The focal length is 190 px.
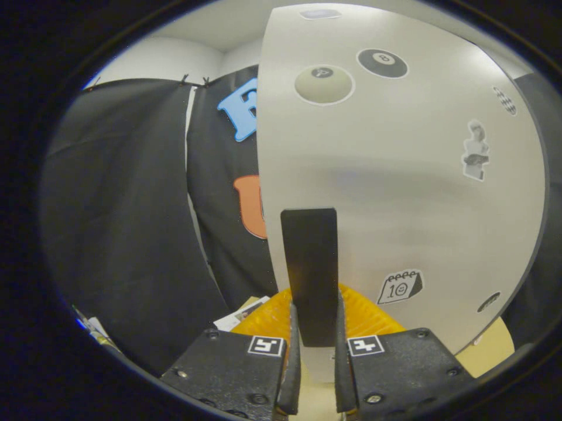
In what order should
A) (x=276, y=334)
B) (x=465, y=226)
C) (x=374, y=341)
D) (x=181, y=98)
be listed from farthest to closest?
(x=181, y=98) > (x=465, y=226) > (x=276, y=334) > (x=374, y=341)

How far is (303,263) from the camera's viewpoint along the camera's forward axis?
0.117 m

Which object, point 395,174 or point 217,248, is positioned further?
point 217,248

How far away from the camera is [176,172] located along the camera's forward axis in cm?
79.1

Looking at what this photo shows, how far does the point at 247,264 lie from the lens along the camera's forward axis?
2.853 feet

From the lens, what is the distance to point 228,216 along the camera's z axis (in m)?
0.867

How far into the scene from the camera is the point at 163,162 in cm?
72.3

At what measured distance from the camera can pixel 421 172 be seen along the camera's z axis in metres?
0.125

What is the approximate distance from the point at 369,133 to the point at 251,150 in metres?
0.753

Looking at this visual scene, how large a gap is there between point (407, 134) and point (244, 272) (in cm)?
91.7

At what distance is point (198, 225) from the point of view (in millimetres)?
921

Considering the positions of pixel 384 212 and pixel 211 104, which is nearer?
pixel 384 212

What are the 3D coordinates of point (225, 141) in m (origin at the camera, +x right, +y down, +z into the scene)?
(-0.285, -0.378, 0.835)

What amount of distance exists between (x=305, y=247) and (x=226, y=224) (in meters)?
0.809

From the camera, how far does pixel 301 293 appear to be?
120mm

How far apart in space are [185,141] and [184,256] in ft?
2.149

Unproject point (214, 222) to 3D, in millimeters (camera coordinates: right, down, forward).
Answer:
(-330, 66, 888)
